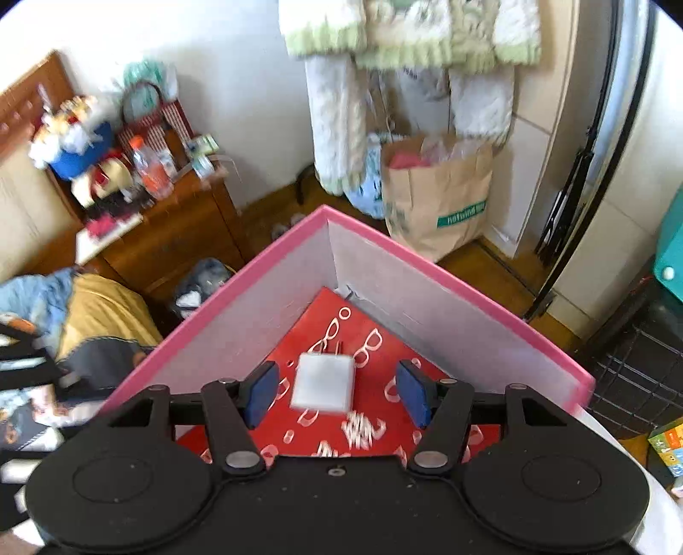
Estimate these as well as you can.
[INFO] the spot at [562, 182] depth value: 0.831 meters
[INFO] nearest to cam (the spot at [541, 197]|the spot at [247, 315]): the spot at [247, 315]
[INFO] measured depth of the spot at [344, 228]: 0.211 meters
[INFO] camera-to-spot at [254, 244] distance: 1.219 meters
[INFO] the spot at [325, 442] z-depth: 0.212 meters
